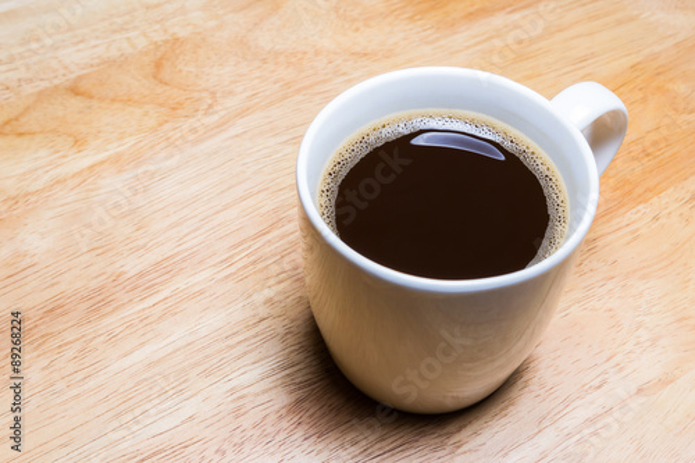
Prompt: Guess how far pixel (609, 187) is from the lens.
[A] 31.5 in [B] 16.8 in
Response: B

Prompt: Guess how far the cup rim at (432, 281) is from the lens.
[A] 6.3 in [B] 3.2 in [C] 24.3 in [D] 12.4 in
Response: D

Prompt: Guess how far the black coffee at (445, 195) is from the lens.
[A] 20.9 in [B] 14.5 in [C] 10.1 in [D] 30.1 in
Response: B

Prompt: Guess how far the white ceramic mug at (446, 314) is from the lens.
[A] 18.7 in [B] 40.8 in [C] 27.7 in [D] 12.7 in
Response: D

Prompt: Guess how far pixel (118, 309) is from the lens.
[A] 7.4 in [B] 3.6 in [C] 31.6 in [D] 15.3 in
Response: D

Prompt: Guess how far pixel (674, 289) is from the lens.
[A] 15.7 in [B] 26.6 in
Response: A

